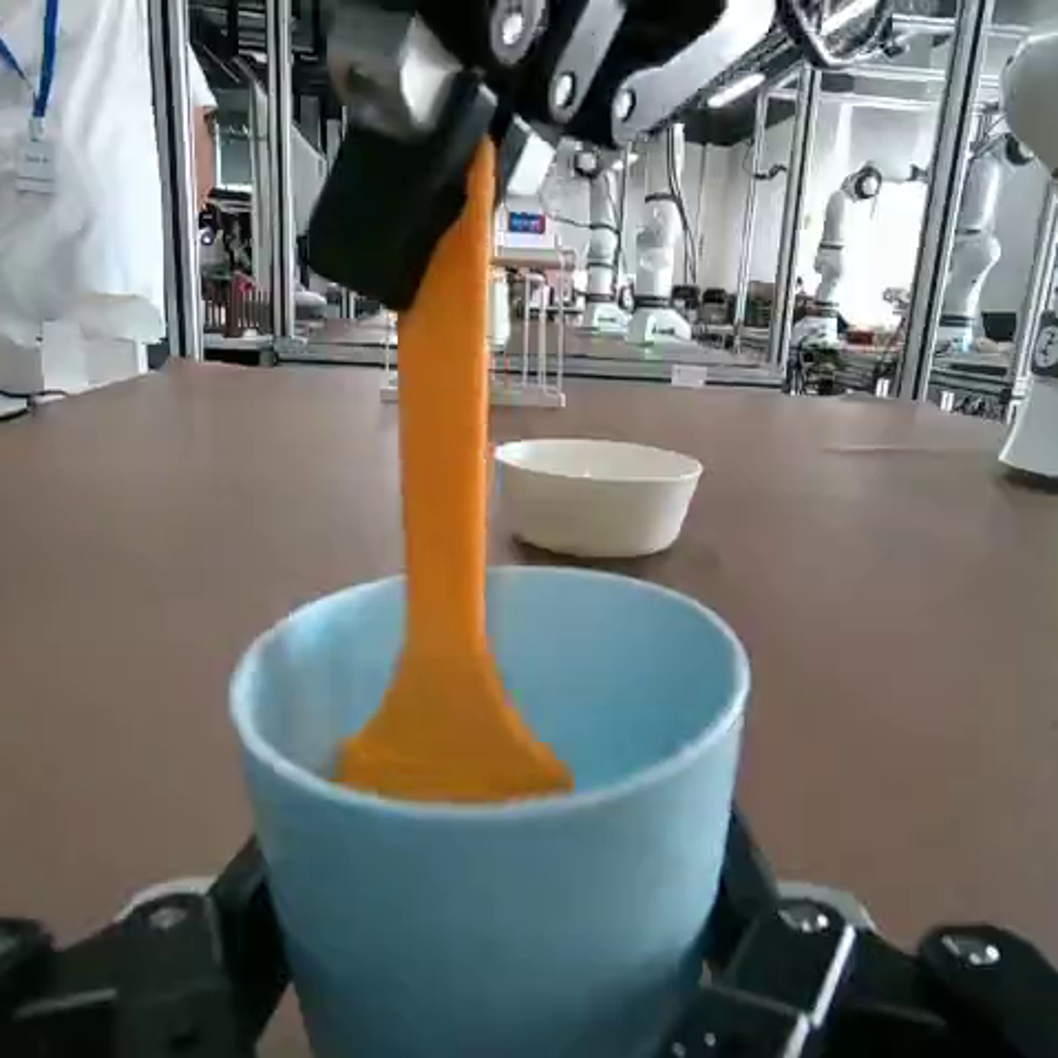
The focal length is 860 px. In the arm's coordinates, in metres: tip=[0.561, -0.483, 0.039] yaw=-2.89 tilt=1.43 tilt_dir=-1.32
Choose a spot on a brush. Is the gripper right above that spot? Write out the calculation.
Brush: pixel (440, 533)
Where the gripper would land: (515, 820)
Error right in the picture ≈ -0.011 m
Error up in the picture ≈ -0.019 m, after correcting for the viewing angle (in raw pixels, the point is above the landing spot)
Picture right, in the arm's axes = (cos(yaw), sin(yaw)) = (cos(-2.89), sin(-2.89)) = (-0.969, -0.249)
Picture up, in the arm's axes = (-sin(yaw), cos(yaw)) = (0.249, -0.969)
Move = error right × picture right + error up × picture up = -0.011 × (-0.969, -0.249) + (-0.019) × (0.249, -0.969) = (0.006, 0.021) m
Goal = tip + move = (0.561, -0.483) + (0.006, 0.021) = (0.567, -0.462) m
Length of the move = √(0.006² + 0.021²) = 0.022 m
Lined up (within 0.02 m)? 0.022 ≥ 0.02, so no
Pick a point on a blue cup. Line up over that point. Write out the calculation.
Blue cup: pixel (489, 818)
Where the gripper would land: (515, 820)
Error right in the picture ≈ 0.000 m
Error up in the picture ≈ -0.059 m
Picture right, in the arm's axes = (cos(yaw), sin(yaw)) = (cos(-2.89), sin(-2.89)) = (-0.969, -0.249)
Picture up, in the arm's axes = (-sin(yaw), cos(yaw)) = (0.249, -0.969)
Move = error right × picture right + error up × picture up = 0.000 × (-0.969, -0.249) + (-0.059) × (0.249, -0.969) = (-0.015, 0.057) m
Goal = tip + move = (0.561, -0.483) + (-0.015, 0.057) = (0.546, -0.426) m
Length of the move = √((-0.015)² + 0.057²) = 0.059 m
Lined up before moving (within 0.02 m)? 0.059 ≥ 0.02, so no
